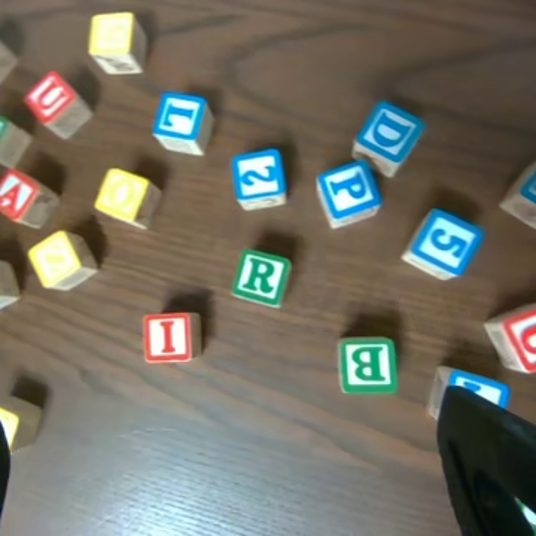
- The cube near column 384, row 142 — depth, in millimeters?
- 287 mm or so.
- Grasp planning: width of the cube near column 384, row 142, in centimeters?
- About 3.1 cm.
